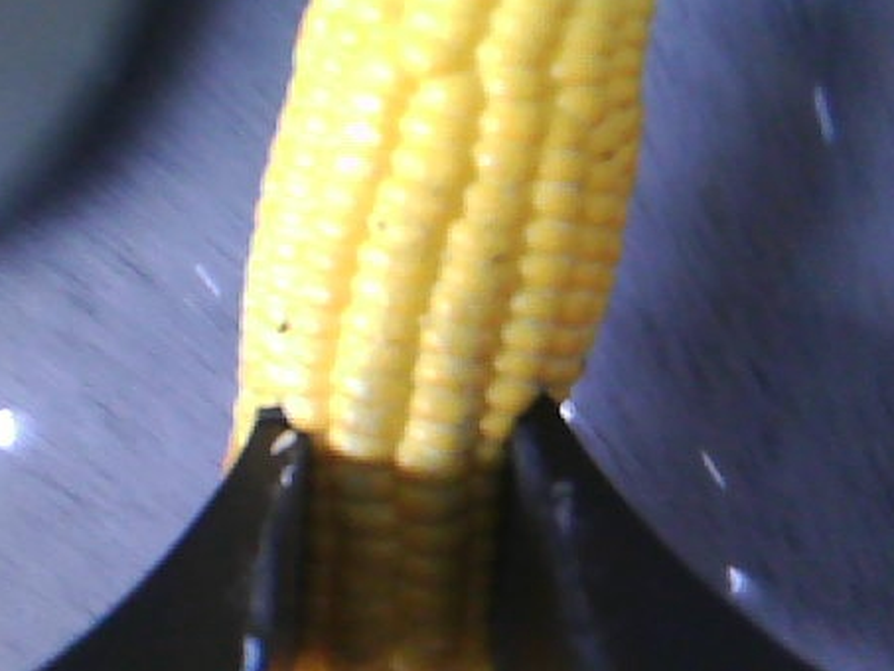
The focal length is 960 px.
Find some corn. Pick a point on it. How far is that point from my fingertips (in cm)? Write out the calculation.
Where the fingertips would meet: at (386, 470), depth ≈ 11.7 cm
Corn: at (454, 160), depth ≈ 9.6 cm
Ahead = object depth - fingertip depth = 9.6 - 11.7 = -2.1 cm
Right of the fingertips ≈ 0.7 cm
Down from the fingertips ≈ -3.7 cm
Straight-line distance = sqrt(ahead^2 + right^2 + down^2) = sqrt((-2.1)^2 + 0.7^2 + (-3.7)^2) = 4.3 cm
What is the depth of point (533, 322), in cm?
9.9
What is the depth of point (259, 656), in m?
0.07
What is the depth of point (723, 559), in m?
0.17
